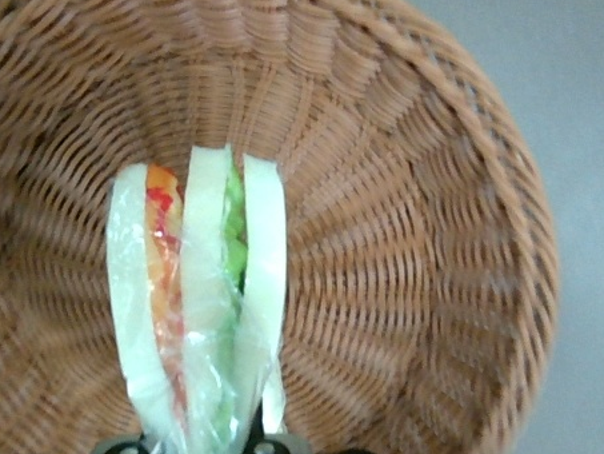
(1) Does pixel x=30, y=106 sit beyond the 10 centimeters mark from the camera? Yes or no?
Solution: yes
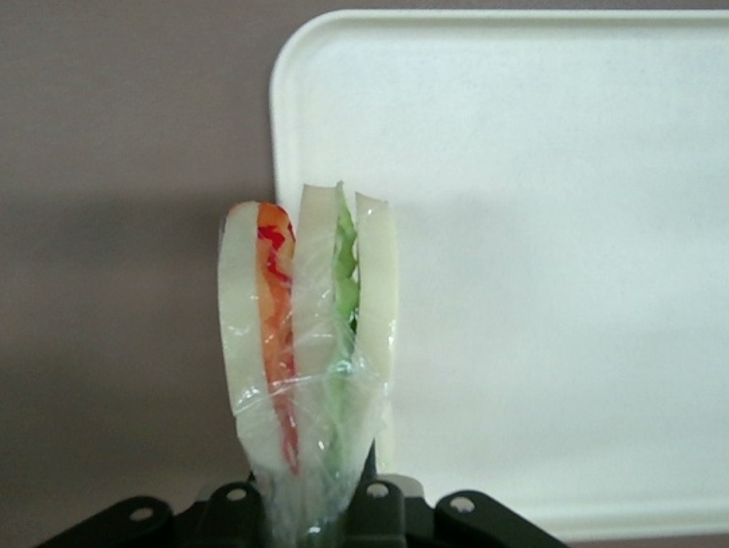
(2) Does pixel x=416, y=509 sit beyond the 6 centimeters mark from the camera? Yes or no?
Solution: yes
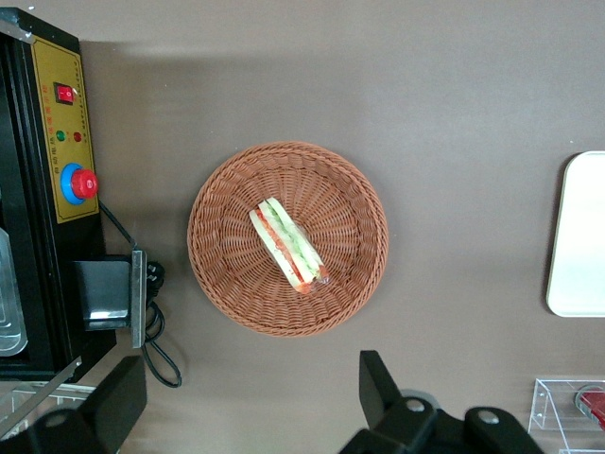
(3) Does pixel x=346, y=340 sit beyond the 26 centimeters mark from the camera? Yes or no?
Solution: yes
